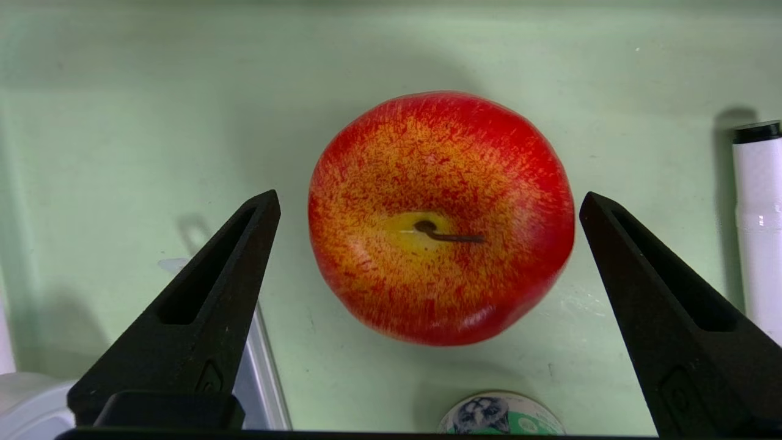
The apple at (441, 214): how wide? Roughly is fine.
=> 7 cm
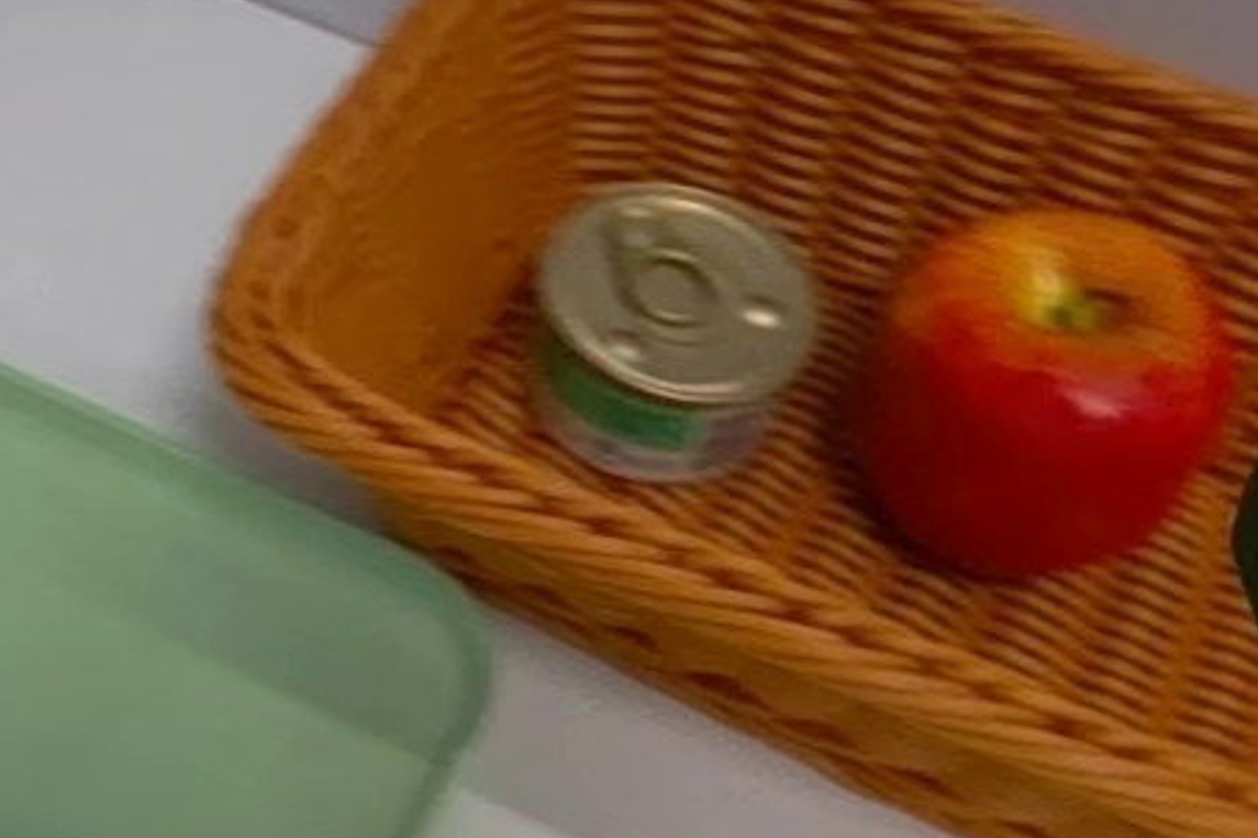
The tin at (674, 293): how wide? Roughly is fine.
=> 6 cm
